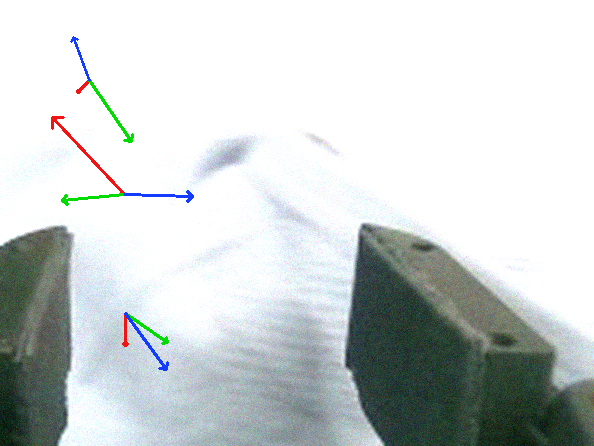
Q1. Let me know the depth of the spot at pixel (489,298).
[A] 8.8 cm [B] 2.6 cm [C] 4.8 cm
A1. A

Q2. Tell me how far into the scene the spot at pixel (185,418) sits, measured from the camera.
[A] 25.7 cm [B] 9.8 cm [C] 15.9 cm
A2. C

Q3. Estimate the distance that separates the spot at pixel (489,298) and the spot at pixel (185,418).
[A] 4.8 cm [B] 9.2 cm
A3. B

